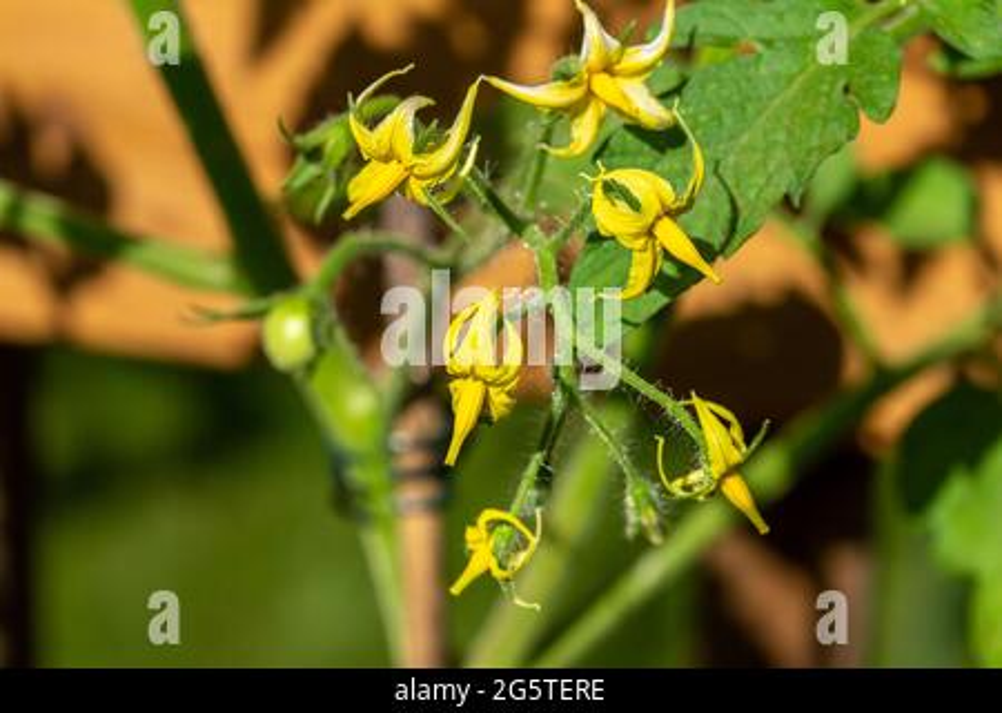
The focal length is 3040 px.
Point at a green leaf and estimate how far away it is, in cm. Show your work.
Pixel: (764, 130)
Edges: (611, 165), (898, 52)
Span in the image = √((898 − 611)² + (165 − 52)²) = 308 px
Physical span ≈ 4.6 cm
Depth = focal length × physical span / span in the image = 3040 × 4.6 / 308 = 45.4 cm
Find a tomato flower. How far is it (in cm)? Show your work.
Pixel: (649, 219)
Edges: (635, 170), (660, 268)
Span in the image = √((660 − 635)² + (268 − 170)²) = 101 px
Physical span ≈ 1.4 cm
Depth = focal length × physical span / span in the image = 3040 × 1.4 / 101 = 42.1 cm
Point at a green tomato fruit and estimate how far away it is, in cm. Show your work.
Pixel: (290, 335)
Edges: (288, 370), (292, 297)
Span in the image = √((292 − 288)² + (370 − 297)²) = 73 px
Physical span ≈ 1.2 cm
Depth = focal length × physical span / span in the image = 3040 × 1.2 / 73 = 50.0 cm
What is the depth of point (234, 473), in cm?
73.7
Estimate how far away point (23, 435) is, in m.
0.737
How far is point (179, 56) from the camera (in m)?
0.488
